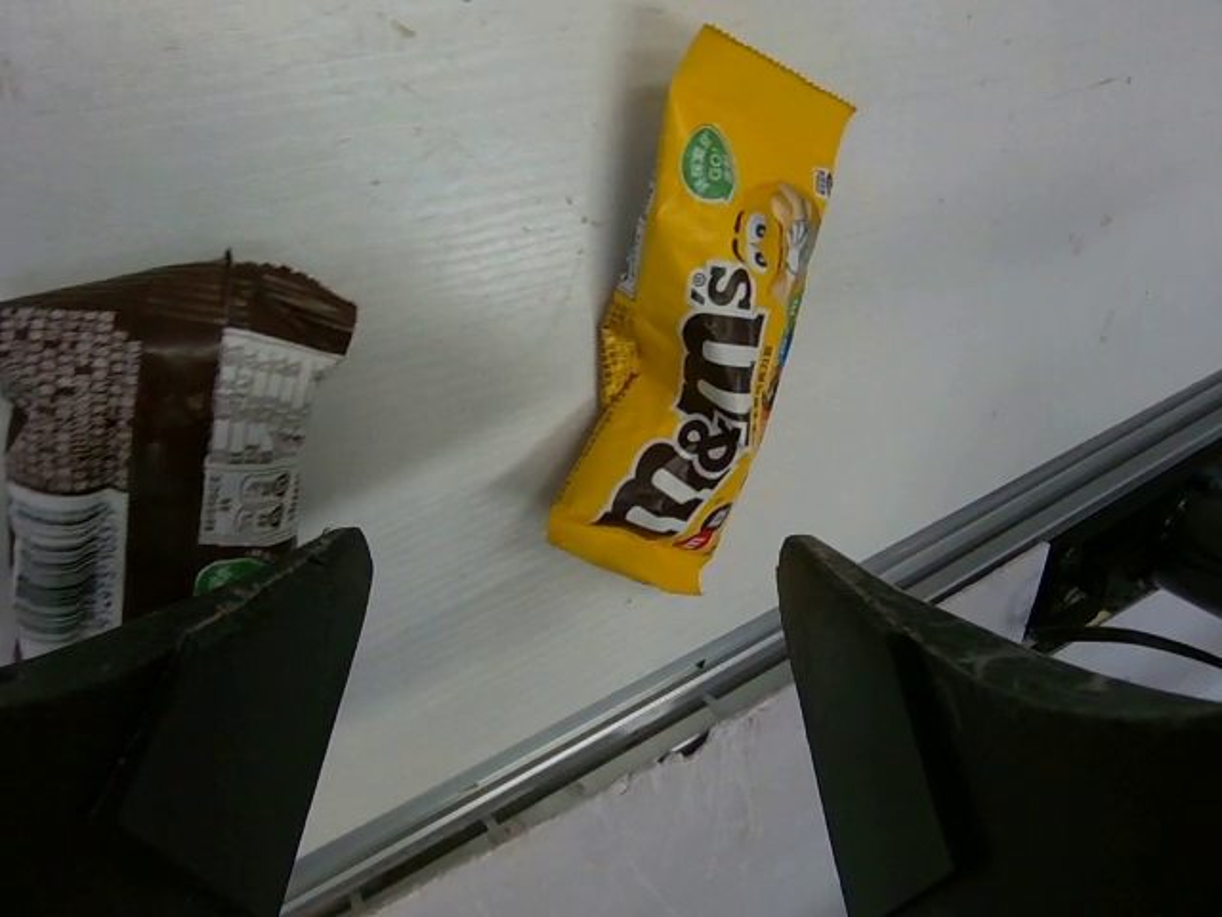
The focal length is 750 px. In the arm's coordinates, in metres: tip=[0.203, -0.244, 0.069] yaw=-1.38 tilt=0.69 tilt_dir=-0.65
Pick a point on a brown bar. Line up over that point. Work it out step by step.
Brown bar: at (134, 459)
Where the gripper would land: (471, 458)
Offset right in the image ≈ -0.070 m
Offset up in the image ≈ 0.025 m
Image right, in the arm's axes = (cos(yaw), sin(yaw)) = (cos(-1.38), sin(-1.38)) = (0.190, -0.982)
Image up, in the arm's axes = (-sin(yaw), cos(yaw)) = (0.982, 0.190)
Move = offset right × image right + offset up × image up = -0.070 × (0.190, -0.982) + 0.025 × (0.982, 0.190) = (0.011, 0.073) m
Target = tip + move = (0.203, -0.244) + (0.011, 0.073) = (0.214, -0.171) m
Length of the move = √(0.011² + 0.073²) = 0.074 m
Already lined up (within 0.02 m)? 0.074 ≥ 0.02, so no
